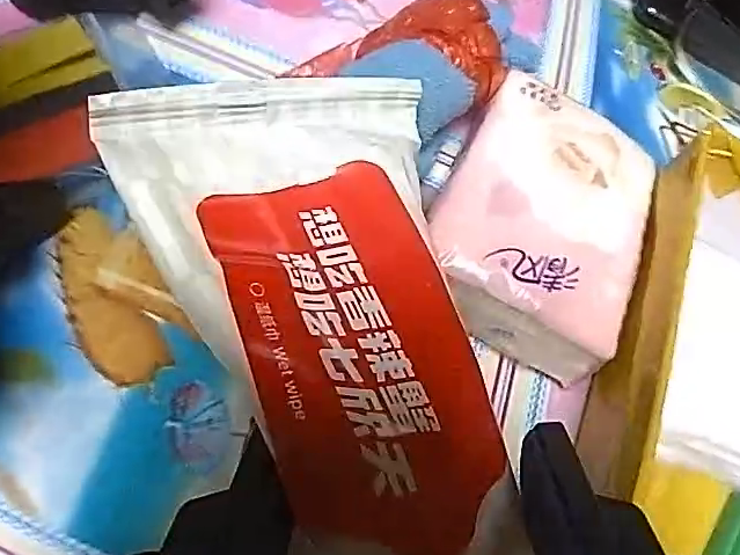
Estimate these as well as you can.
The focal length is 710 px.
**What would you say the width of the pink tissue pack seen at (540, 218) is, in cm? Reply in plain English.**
I'd say 5.5 cm.

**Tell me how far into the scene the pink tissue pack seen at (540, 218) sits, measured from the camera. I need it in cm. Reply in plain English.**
Around 17.8 cm.

